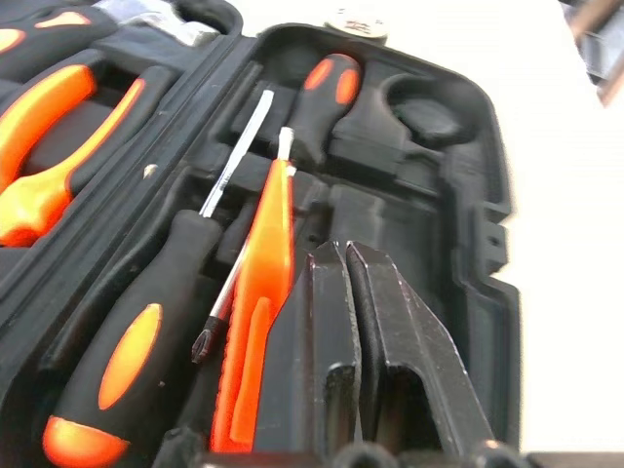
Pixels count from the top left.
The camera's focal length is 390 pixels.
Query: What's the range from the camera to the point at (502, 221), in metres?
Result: 0.164
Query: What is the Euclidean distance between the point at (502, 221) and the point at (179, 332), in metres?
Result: 0.135
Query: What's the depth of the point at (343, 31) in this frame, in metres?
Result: 0.247
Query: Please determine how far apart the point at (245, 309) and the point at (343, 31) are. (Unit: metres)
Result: 0.208
